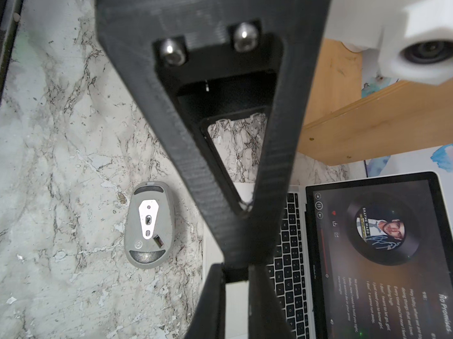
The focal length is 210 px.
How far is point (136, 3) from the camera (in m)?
0.051
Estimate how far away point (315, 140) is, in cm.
39.5
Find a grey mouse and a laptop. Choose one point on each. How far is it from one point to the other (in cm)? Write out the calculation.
Grey mouse: at (150, 217), depth ≈ 29.0 cm
Laptop: at (365, 273), depth ≈ 33.6 cm
Difference across the image ≈ 33.2 cm
Depth difference = 33.6 - 29.0 = 4.6 cm
Straight-line distance = √(difference across the image² + depth difference²) = √(33.2² + 4.6²) = 33.5 cm
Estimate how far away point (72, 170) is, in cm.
29.9
